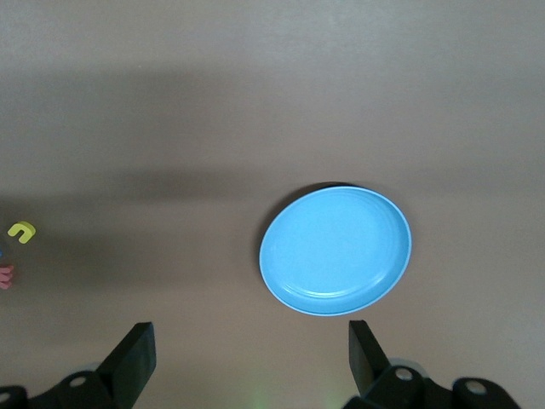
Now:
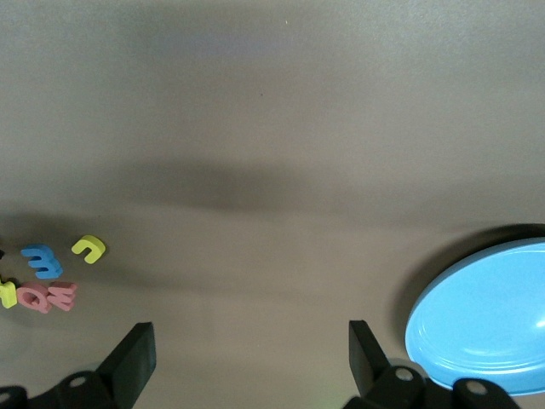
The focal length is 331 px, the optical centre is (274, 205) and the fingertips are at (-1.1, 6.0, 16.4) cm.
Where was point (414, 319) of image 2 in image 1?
[263, 259]
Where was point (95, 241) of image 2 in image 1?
[26, 224]
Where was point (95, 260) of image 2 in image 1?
[28, 240]
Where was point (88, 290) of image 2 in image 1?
[23, 269]
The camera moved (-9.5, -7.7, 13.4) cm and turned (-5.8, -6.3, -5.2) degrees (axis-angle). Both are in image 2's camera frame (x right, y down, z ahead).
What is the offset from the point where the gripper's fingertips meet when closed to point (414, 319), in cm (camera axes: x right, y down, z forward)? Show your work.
Match in image 1: (263, 259)
Lens distortion: small
Corrected for the turn = (263, 259) rotated by (5.8, 6.3, 5.2) degrees = (296, 226)
Disparity in x = 296 - 414 = -118 px
Pixels from centre = 296 - 274 = 22 px
Depth = (focal length × move right - pixels from centre × move ahead) / disparity = (331 × (-9.5) - 22 × 13.4) / (-118) = (-3144.5 - 294.8) / (-118) = -3439.3 / (-118) = 29.1 cm
Right of the camera ≈ 12.5 cm
Down from the camera ≈ 10.2 cm
From the fingertips = (right, down, depth) - fingertips = (12.5, 10.2, 29.1) - (-1.1, 6.0, 16.4) = (13.6, 4.2, 12.7) cm
Between the fingers? no
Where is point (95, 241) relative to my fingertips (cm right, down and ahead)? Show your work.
Match in image 1: (26, 224)
Lens distortion: small
Corrected for the turn = (26, 224) rotated by (5.8, 6.3, 5.2) degrees = (79, 171)
Disparity in y = 171 - 241 = -70 px
Pixels from centre = 171 - 205 = -34 px
Depth = (focal length × move down - pixels from centre × move ahead) / disparity = (331 × (-7.7) - (-34) × 13.4) / (-70) = (-2548.7 - (-455.6)) / (-70) = -2093.1 / (-70) = 29.9 cm
Right of the camera ≈ -16.4 cm
Down from the camera ≈ 3.2 cm
From the fingertips = (right, down, depth) - fingertips = (-16.4, 3.2, 29.9) - (-1.1, 6.0, 16.4) = (-15.3, -2.8, 13.5) cm
Between the fingers? no
